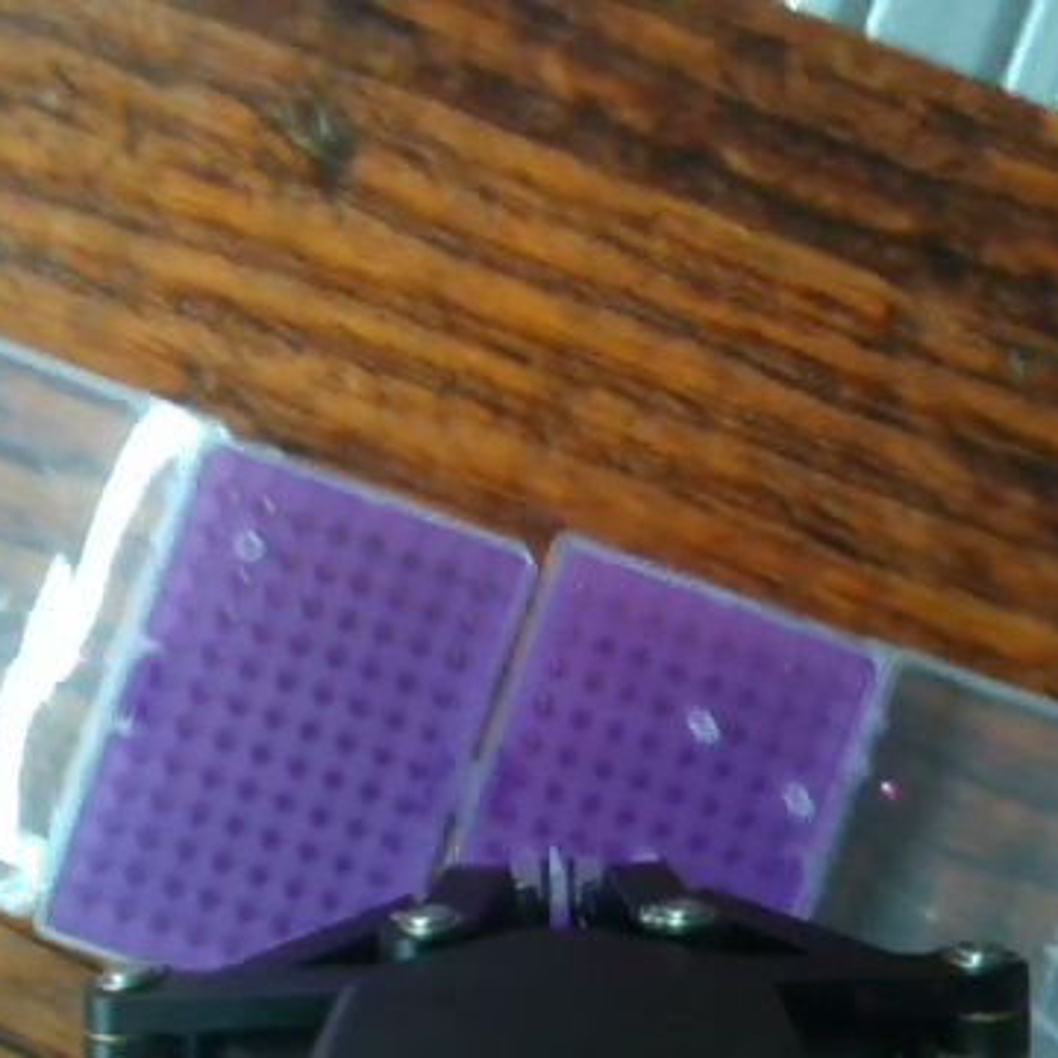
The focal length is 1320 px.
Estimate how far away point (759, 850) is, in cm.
31.2
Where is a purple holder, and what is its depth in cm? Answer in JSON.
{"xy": [263, 818], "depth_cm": 31.1}
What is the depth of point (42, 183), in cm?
34.7
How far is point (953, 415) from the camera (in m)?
0.354
